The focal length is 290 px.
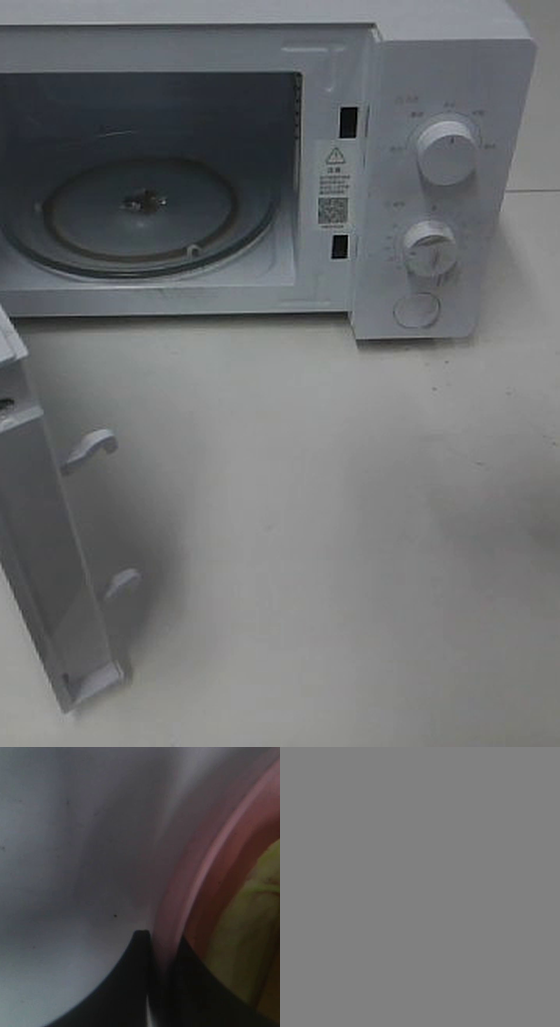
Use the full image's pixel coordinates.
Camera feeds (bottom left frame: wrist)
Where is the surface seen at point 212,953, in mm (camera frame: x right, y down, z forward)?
(30, 27, 119)

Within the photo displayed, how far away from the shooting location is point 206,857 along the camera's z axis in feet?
0.279

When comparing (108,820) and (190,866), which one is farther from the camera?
(108,820)

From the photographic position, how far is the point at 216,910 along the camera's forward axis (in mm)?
118

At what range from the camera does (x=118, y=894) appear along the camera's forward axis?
13.9 cm

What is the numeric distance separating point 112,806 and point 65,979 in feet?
0.270

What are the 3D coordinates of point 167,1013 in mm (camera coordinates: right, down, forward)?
(8, 39, 92)

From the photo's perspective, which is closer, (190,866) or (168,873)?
(190,866)

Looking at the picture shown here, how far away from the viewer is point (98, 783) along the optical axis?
0.120 metres

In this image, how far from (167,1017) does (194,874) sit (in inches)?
1.78

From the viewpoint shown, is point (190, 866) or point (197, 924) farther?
point (197, 924)

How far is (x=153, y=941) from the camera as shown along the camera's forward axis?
99 millimetres

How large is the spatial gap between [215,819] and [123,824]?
0.051 metres

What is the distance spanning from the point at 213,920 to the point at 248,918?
0.014 m

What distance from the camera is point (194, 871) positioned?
0.087 m

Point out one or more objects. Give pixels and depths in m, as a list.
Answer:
- round pink plate (202, 869): 0.085 m
- sandwich (260, 916): 0.114 m

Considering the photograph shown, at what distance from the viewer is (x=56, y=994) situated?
0.140 meters

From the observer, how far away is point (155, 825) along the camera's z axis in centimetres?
13.6
